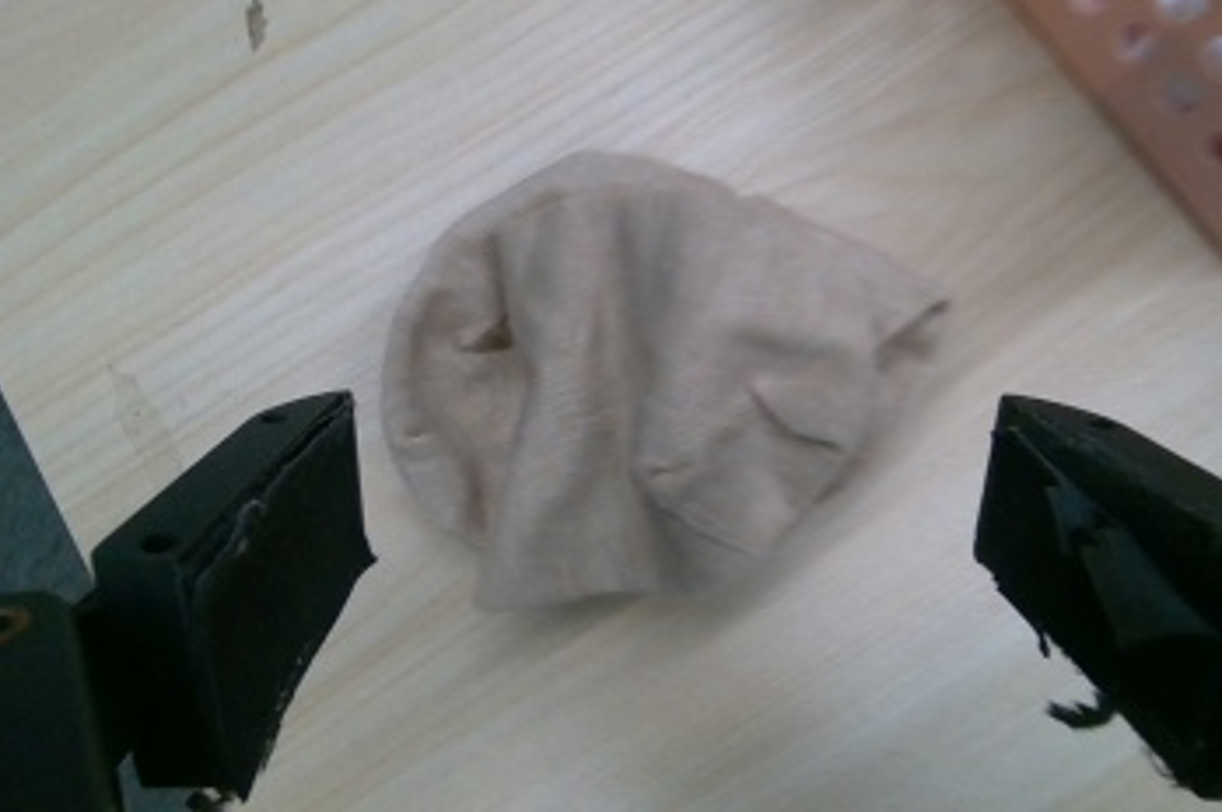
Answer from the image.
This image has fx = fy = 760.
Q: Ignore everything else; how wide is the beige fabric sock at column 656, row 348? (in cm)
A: 11.3
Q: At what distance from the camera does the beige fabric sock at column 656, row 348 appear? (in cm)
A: 17.1
